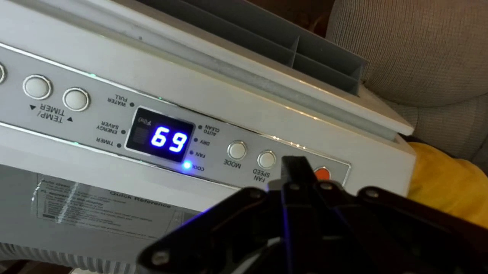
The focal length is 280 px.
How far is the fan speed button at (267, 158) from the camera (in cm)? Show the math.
Actual size ≈ 1.5 cm
Opposite edges: (260, 166), (273, 153)
Size in the image = sqrt((273 - 260)^2 + (166 - 153)^2) = 18 px
Depth = focal length * actual size / size in the image = 280 * 1.5 / 18 = 23.3 cm
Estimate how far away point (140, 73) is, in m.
0.189
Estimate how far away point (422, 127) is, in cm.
69.8
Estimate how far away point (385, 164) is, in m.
0.253
